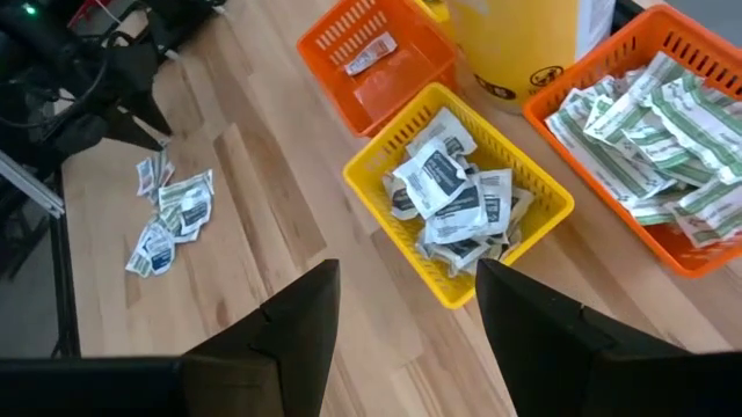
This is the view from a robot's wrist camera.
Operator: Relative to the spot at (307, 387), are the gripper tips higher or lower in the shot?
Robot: Higher.
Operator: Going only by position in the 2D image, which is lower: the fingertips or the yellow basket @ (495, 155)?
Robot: The fingertips.
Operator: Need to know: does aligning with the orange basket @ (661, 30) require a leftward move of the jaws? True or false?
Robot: False.
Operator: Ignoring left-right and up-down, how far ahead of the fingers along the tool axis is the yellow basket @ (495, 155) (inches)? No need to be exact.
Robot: 8
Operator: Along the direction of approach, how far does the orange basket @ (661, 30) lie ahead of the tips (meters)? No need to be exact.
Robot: 0.19
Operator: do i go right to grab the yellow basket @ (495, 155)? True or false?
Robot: True.
